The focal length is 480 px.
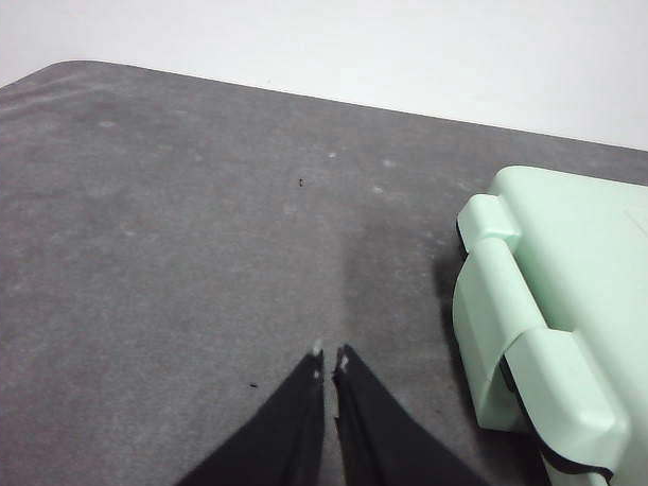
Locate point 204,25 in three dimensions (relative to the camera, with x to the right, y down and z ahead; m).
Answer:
(-0.158, -0.287, 0.645)

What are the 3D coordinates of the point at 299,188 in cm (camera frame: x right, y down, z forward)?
(-2.3, -5.1, 45.0)

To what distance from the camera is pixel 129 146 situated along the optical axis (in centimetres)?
46.8

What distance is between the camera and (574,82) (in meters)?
0.671

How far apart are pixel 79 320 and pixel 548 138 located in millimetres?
653

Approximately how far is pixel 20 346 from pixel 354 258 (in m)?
0.218

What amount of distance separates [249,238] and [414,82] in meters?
0.423

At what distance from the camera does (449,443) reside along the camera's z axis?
24.2 cm

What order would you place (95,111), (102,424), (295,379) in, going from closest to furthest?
(295,379)
(102,424)
(95,111)

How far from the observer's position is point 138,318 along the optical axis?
282mm

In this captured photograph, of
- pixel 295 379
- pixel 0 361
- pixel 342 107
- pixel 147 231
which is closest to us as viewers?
pixel 295 379

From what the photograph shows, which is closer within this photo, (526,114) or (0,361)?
(0,361)

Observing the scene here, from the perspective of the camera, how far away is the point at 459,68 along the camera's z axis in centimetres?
66.6

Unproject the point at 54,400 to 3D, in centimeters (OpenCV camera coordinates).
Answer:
(-12.7, 7.5, 23.0)

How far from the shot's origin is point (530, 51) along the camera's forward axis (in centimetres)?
65.0

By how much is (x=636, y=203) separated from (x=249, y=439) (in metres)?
0.321

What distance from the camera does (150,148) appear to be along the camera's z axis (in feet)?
1.551

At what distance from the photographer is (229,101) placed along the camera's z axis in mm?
625

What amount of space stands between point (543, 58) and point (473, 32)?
0.105 meters

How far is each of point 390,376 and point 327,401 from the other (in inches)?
1.67

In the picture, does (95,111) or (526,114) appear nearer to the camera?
(95,111)

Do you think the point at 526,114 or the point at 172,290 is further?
the point at 526,114

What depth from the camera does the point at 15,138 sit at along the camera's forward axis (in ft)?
1.470
